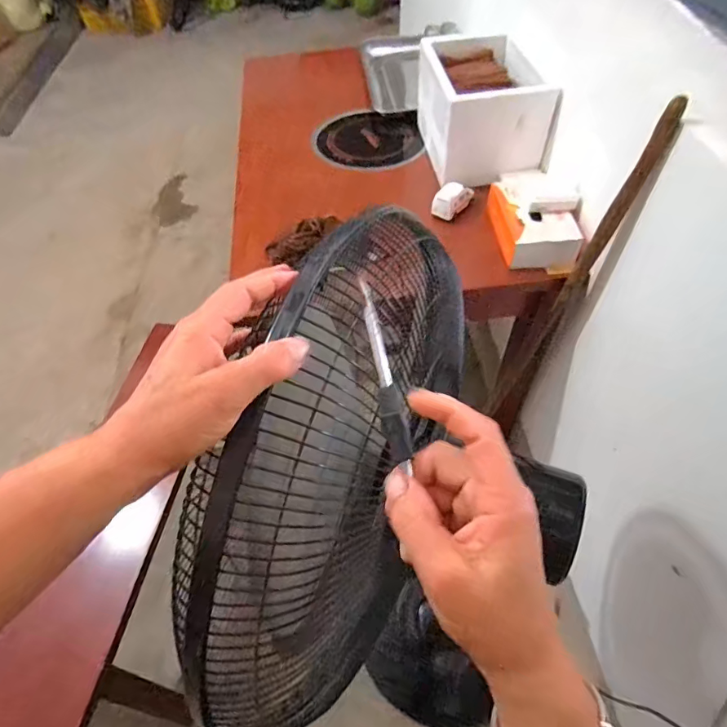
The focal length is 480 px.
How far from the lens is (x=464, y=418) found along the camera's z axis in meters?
0.23

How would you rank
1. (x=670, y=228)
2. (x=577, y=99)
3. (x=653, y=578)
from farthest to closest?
(x=577, y=99) > (x=653, y=578) > (x=670, y=228)

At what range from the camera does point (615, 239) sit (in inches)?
32.26

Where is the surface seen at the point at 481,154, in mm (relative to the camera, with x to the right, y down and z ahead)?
(253, -448, 1040)

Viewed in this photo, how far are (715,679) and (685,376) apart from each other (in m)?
0.44

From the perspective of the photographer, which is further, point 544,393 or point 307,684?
point 544,393

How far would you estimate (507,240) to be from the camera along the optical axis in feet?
3.08

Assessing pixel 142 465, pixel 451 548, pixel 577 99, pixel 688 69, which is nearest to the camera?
pixel 451 548

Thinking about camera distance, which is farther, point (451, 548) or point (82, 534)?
point (82, 534)

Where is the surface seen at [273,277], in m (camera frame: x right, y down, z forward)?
(-0.055, -0.053, 0.296)

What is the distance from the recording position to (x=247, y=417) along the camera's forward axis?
26.9 centimetres

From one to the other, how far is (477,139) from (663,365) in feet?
1.90

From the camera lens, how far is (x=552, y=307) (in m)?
0.96

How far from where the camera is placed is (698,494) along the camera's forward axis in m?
0.73

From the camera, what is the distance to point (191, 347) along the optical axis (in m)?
0.26

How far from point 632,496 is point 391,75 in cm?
133.9

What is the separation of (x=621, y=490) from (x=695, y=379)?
0.871 feet

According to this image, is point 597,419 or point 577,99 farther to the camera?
point 577,99

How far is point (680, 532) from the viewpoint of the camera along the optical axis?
0.76m

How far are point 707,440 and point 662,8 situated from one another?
80.0cm

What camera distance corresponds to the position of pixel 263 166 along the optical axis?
1152 mm

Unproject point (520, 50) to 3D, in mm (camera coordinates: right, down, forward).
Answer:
(360, -716, 1116)

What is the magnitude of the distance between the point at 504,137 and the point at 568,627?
3.699ft
